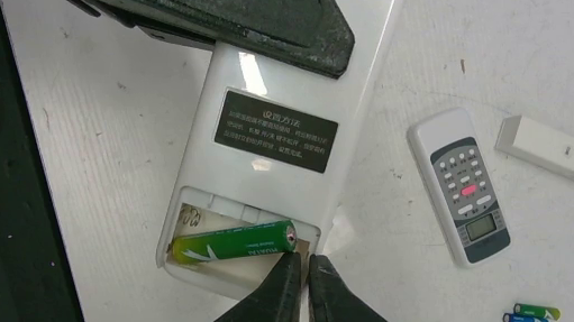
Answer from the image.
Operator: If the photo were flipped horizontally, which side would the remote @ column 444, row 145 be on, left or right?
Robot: left
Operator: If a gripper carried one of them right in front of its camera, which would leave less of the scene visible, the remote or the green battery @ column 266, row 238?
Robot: the remote
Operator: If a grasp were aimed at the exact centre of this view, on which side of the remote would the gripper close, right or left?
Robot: left
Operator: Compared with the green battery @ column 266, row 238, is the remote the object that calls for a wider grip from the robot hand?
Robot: yes
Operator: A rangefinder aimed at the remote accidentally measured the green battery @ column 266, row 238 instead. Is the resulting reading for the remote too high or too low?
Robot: too low
